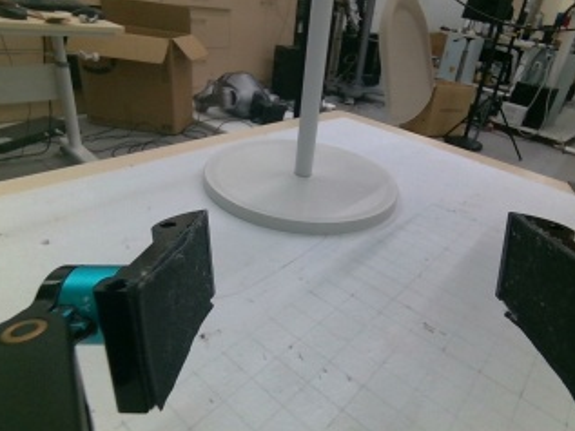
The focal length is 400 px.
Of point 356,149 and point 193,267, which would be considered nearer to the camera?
point 193,267

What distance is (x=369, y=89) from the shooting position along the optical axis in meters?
3.68

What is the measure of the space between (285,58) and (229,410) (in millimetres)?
3147

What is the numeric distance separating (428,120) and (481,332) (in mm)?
2756

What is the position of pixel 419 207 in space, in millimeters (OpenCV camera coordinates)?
(143, -9, 414)

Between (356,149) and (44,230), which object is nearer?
(44,230)

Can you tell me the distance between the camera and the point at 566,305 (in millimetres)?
74

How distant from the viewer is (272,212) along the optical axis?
0.35 m

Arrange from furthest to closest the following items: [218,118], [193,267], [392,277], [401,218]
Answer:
[218,118] > [401,218] > [392,277] > [193,267]

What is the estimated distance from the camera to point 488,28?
3367 millimetres

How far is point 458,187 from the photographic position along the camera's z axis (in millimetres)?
472

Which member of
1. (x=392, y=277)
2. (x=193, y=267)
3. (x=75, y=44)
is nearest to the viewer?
(x=193, y=267)

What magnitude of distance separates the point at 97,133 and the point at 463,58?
305.5 centimetres

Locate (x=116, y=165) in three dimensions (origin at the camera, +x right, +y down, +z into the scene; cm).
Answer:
(-18.6, -5.5, 44.6)

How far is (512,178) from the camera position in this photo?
52.1 centimetres

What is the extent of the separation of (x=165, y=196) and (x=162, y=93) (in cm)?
197.3

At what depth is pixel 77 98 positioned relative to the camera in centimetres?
233.5

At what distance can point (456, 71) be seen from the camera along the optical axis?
11.576 ft

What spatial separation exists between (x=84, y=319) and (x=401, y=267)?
0.28 m

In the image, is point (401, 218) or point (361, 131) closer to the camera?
point (401, 218)

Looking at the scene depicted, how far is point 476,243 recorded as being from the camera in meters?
0.36

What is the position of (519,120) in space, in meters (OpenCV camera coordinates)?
(1.887, -0.775, 3.048)

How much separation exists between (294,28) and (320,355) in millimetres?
3583
